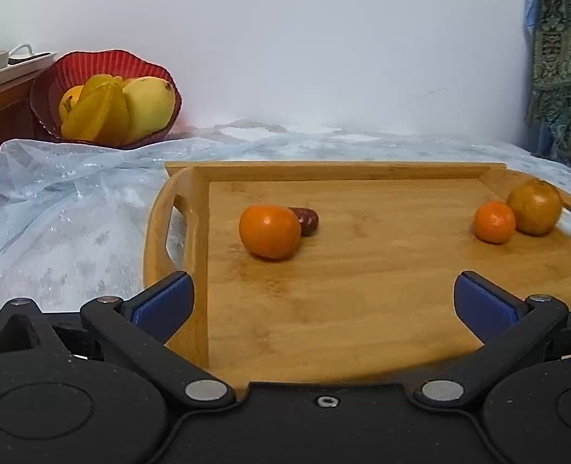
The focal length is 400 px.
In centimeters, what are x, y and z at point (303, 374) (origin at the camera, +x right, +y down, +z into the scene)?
(0.7, 6.5, 17.5)

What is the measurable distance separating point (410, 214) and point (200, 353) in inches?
8.94

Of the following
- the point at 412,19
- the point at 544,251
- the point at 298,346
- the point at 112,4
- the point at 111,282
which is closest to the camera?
the point at 298,346

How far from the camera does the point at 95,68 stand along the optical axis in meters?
0.548

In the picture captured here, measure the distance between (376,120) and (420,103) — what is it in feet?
0.319

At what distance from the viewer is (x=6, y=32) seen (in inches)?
21.07

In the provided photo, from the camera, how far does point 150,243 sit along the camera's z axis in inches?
9.15

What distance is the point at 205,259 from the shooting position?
0.903ft

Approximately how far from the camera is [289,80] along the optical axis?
66.7 centimetres

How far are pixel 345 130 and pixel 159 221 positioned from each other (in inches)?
20.60

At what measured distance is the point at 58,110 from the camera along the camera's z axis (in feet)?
1.550

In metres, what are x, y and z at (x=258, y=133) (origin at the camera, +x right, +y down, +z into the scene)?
(-0.043, -0.151, 0.611)

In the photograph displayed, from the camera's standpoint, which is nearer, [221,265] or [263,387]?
[263,387]

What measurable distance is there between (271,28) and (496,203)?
1.611 feet

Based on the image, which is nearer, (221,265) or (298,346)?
(298,346)

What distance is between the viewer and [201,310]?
0.227m

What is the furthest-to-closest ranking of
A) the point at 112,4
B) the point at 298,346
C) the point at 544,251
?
the point at 112,4 → the point at 544,251 → the point at 298,346

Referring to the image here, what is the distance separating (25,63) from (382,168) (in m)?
0.503

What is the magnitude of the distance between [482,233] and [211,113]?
1.700ft

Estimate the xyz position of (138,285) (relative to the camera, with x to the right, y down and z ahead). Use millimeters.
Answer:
(-97, 37, 253)

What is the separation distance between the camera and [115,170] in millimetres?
387

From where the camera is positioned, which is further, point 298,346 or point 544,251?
point 544,251

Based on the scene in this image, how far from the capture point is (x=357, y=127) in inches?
28.59
